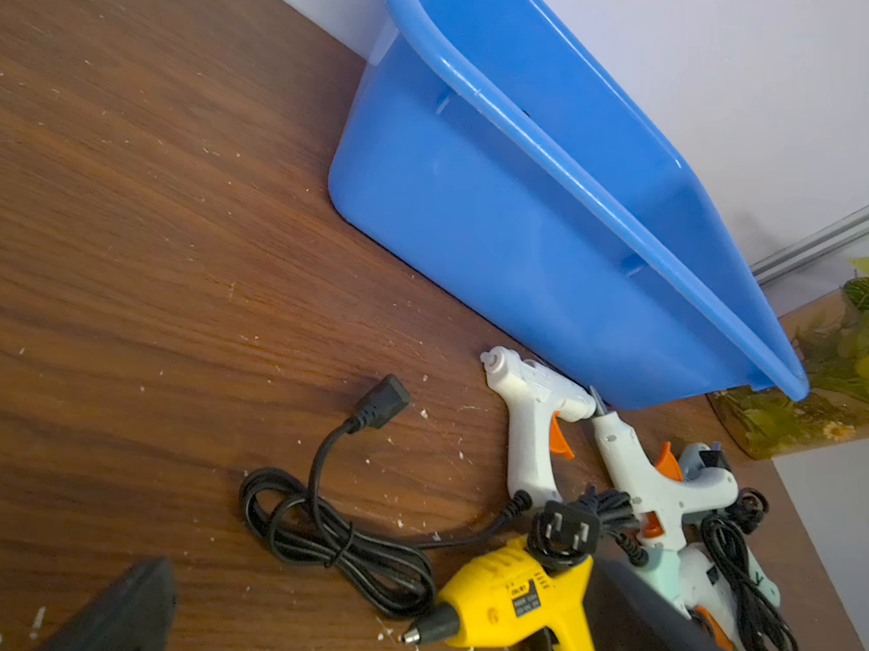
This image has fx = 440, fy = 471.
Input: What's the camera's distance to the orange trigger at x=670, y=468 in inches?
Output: ~13.7 in.
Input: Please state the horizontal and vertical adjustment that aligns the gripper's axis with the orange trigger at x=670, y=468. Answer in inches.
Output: 9.4 in right, 6.7 in down.
